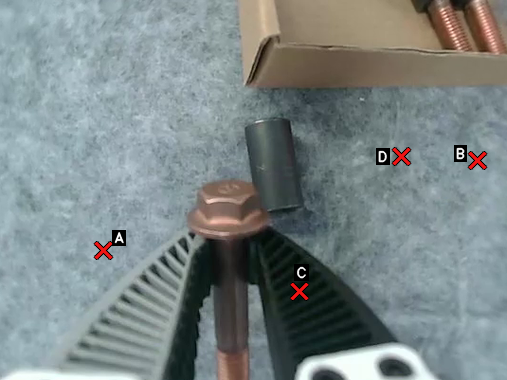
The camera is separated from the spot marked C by 10 cm.
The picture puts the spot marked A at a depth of 16 cm.
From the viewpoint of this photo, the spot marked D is 18 cm away.
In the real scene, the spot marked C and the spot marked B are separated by 12 cm, point to point.
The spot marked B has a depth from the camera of 18 cm.
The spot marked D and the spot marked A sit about 12 cm from each other.
